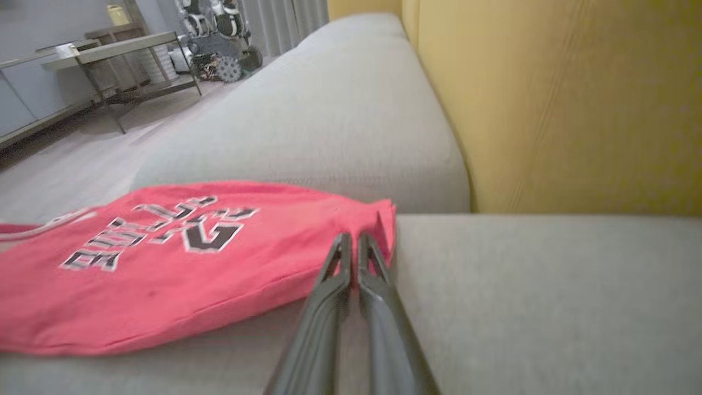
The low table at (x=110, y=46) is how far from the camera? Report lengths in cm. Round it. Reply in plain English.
Measured from the camera, the low table at (x=110, y=46) is 149 cm away.

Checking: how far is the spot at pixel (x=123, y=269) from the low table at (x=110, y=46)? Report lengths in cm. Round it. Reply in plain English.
From the spot at pixel (x=123, y=269) to the low table at (x=110, y=46) it is 205 cm.

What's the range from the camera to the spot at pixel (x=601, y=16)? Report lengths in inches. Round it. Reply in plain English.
In camera coordinates, the spot at pixel (x=601, y=16) has a depth of 8 in.

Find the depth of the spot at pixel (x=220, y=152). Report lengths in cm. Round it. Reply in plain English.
Along the camera's viewing axis, the spot at pixel (x=220, y=152) is 45 cm out.

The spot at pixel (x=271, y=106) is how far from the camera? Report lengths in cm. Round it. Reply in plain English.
The spot at pixel (x=271, y=106) has a depth from the camera of 56 cm.

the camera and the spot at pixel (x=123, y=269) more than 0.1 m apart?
Yes.

